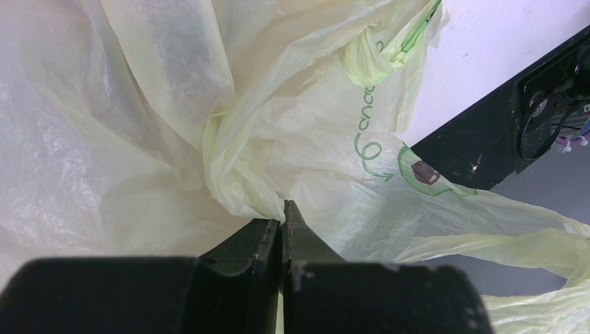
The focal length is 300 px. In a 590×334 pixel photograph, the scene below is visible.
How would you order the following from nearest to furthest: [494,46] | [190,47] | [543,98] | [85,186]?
1. [190,47]
2. [85,186]
3. [494,46]
4. [543,98]

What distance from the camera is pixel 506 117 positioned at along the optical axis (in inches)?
13.87

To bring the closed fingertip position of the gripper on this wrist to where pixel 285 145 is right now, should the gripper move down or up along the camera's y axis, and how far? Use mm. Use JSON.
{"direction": "up", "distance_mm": 36}

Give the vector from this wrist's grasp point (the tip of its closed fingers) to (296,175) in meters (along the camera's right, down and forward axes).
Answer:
(0.007, -0.014, 0.077)

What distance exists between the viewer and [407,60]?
0.807ft

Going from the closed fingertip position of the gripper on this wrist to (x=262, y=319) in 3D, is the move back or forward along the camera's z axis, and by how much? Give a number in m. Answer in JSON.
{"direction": "back", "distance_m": 0.081}

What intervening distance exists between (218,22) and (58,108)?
0.374 feet

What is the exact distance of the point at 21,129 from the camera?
0.602ft

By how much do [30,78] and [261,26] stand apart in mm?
143

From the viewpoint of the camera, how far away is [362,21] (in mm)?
205

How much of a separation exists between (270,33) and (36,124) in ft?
0.520

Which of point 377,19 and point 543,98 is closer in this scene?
point 377,19

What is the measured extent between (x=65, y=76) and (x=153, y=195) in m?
0.091

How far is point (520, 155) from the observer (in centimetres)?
38.4

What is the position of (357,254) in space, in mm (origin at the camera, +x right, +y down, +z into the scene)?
(52, 67, 242)

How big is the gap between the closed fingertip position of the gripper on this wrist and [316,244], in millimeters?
63

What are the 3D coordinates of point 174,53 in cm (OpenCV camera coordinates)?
(-6.9, -6.8, 17.4)

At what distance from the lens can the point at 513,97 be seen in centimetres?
34.5

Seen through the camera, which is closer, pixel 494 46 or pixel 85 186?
pixel 85 186

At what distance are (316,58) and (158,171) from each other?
0.136 m

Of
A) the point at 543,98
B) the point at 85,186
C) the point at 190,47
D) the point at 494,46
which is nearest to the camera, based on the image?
the point at 190,47

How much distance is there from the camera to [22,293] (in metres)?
0.031

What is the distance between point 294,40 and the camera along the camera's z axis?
7.49 inches

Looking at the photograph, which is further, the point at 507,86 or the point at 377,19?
the point at 507,86

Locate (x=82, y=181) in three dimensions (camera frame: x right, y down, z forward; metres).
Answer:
(-0.144, 0.007, 0.203)

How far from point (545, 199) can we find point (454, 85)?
28.8cm

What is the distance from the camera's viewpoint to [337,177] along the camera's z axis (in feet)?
0.774
